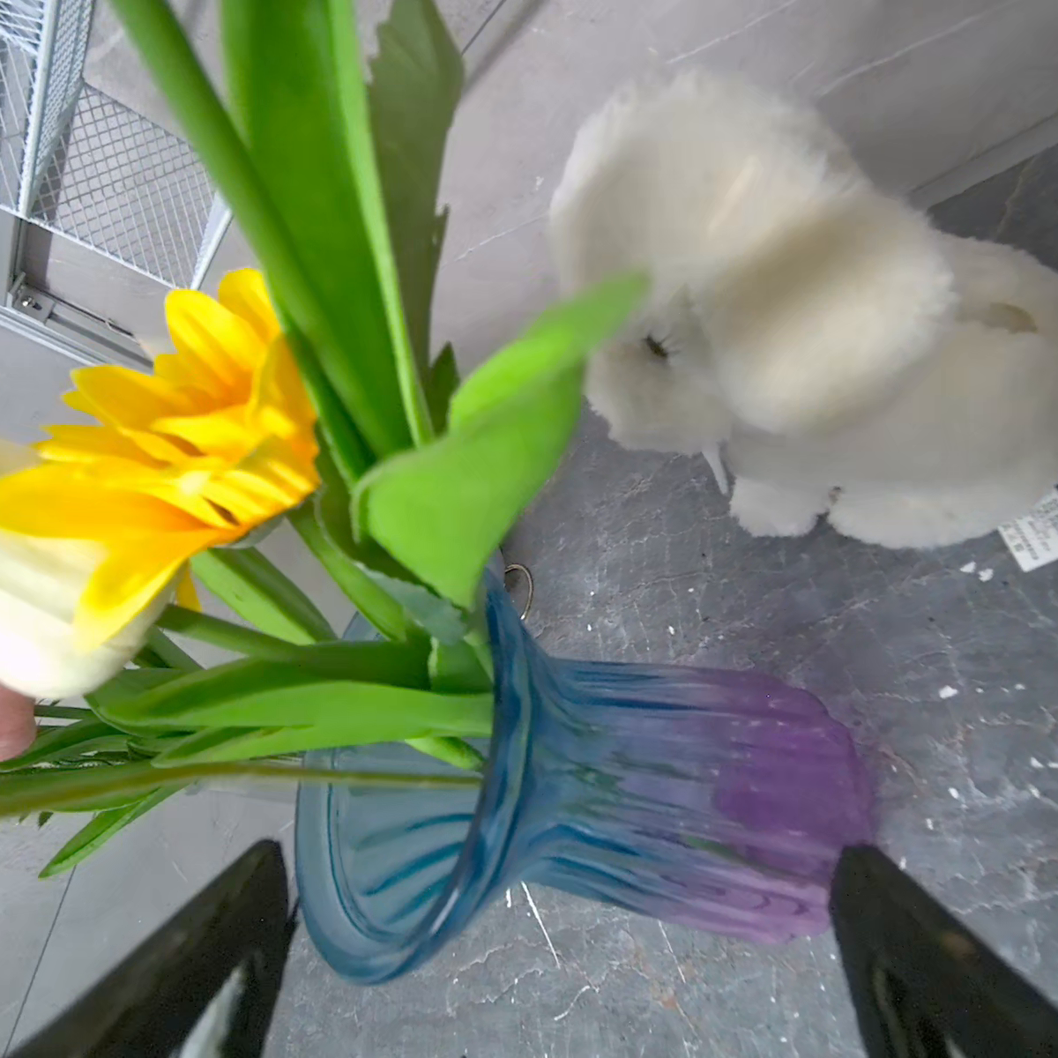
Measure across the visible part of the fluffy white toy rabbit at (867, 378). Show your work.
Real size ≈ 22.2 cm
Edge pixels: (560, 176), (1047, 496)
Size in the image = √((1047 − 560)² + (496 − 176)²) = 583 px
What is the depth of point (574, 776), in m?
0.159
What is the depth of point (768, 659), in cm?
32.3
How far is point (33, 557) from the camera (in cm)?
8.2
